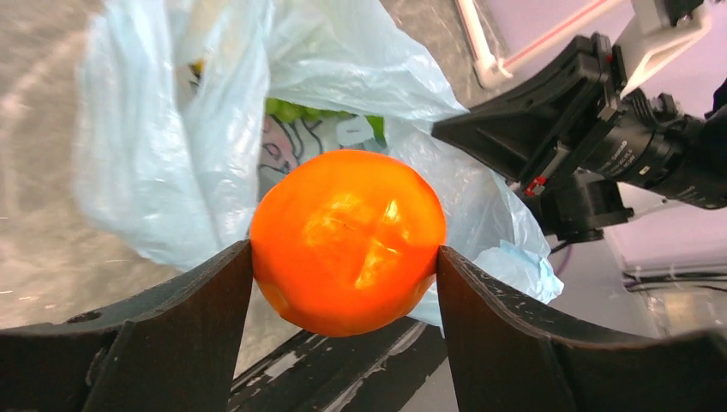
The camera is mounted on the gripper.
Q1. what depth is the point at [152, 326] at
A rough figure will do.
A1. 7 cm.

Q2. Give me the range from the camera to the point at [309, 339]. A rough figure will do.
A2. 35 cm.

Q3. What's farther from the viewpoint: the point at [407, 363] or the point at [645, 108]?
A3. The point at [407, 363].

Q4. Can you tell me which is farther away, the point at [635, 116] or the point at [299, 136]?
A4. The point at [299, 136].

